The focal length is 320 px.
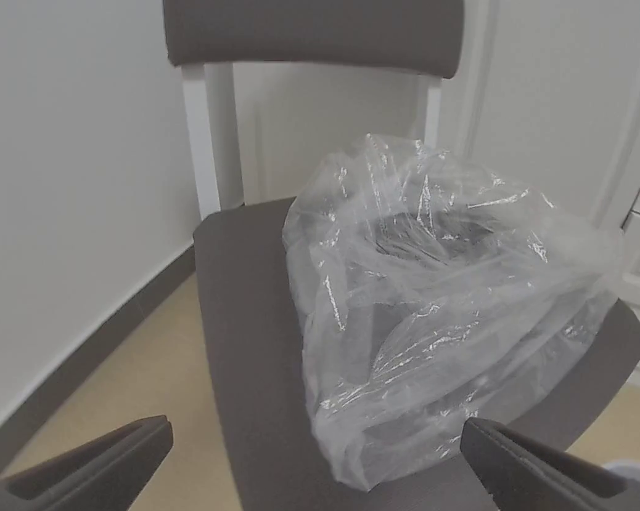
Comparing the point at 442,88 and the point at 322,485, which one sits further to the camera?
the point at 442,88

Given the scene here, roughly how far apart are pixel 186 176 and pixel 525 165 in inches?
32.24

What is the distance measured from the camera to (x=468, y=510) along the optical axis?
0.12m

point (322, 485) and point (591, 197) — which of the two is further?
point (591, 197)

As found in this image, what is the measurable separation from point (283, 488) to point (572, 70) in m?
0.63

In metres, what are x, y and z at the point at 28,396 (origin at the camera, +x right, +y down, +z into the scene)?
(-0.594, 0.283, 0.469)

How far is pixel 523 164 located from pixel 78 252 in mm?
879

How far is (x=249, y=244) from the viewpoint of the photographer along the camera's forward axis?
1.032 ft

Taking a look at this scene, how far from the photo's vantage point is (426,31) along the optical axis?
35.8cm

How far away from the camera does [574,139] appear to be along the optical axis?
431mm

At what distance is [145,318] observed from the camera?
79.2cm

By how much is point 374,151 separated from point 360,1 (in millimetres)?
199

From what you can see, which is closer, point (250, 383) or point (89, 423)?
point (250, 383)

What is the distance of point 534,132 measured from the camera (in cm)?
45.5

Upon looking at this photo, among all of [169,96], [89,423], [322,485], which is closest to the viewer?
[322,485]

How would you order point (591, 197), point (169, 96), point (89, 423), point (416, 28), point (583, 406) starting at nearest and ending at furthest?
point (583, 406)
point (416, 28)
point (591, 197)
point (89, 423)
point (169, 96)

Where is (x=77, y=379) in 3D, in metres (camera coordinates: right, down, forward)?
(-0.558, 0.283, 0.591)

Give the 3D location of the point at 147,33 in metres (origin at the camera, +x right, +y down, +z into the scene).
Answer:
(-0.389, -0.511, 0.587)

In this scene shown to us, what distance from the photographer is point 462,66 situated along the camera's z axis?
0.45 meters

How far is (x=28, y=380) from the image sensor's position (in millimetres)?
476

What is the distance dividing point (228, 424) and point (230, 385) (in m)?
0.03

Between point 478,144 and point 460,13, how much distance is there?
0.721 ft

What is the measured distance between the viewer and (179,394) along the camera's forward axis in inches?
24.31
